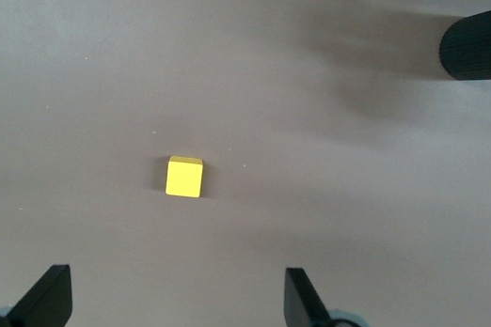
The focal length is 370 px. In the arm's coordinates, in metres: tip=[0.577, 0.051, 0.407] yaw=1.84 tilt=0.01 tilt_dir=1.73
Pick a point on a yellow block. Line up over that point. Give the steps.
Yellow block: at (185, 170)
Going straight down, the gripper lands at: (192, 151)
Error right in the picture ≈ -0.010 m
Error up in the picture ≈ -0.021 m
Picture right, in the arm's axes = (cos(yaw), sin(yaw)) = (cos(1.84), sin(1.84)) = (-0.266, 0.964)
Picture up, in the arm's axes = (-sin(yaw), cos(yaw)) = (-0.964, -0.266)
Move = error right × picture right + error up × picture up = -0.010 × (-0.266, 0.964) + (-0.021) × (-0.964, -0.266) = (0.023, -0.004) m
New position = tip + move = (0.577, 0.051) + (0.023, -0.004) = (0.600, 0.047) m
Distance to move = √(0.023² + (-0.004)²) = 0.023 m
Lined up already (within 0.02 m)? 0.023 ≥ 0.02, so no
